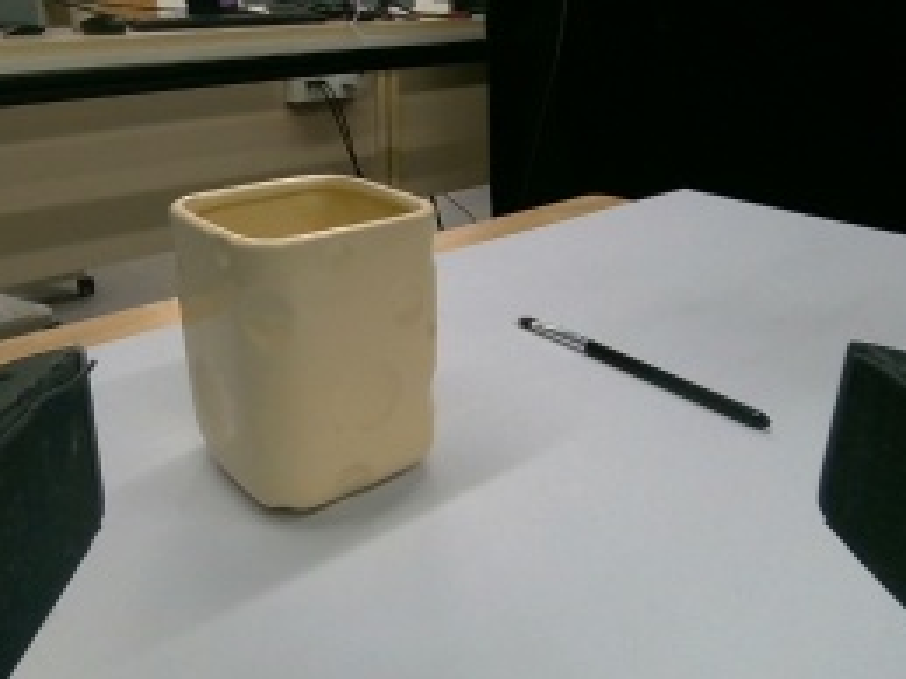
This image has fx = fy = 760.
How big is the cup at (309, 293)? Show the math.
True size ≈ 13.4 cm
Edge pixels: (297, 176), (331, 500)
Size in the image = √((331 - 297)² + (500 - 176)²) = 326 px
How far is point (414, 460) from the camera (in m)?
0.30
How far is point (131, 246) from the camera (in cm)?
153.7
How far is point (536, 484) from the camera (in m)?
0.30
